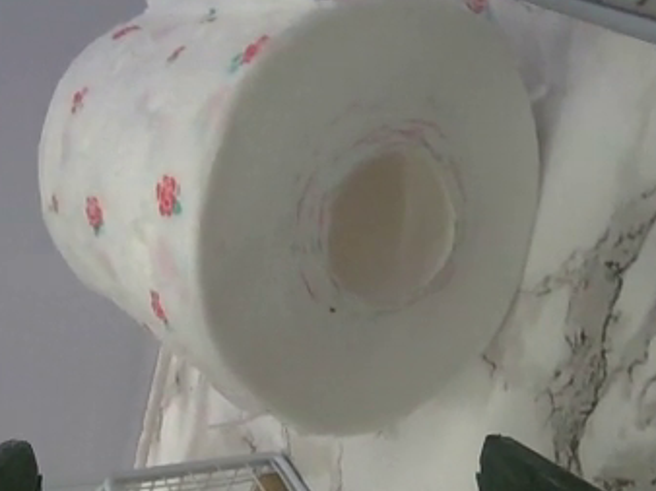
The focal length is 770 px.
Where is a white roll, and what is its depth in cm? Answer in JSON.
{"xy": [288, 173], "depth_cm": 16.9}
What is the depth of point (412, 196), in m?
0.19
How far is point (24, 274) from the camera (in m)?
0.39
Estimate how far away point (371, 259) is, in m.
0.19
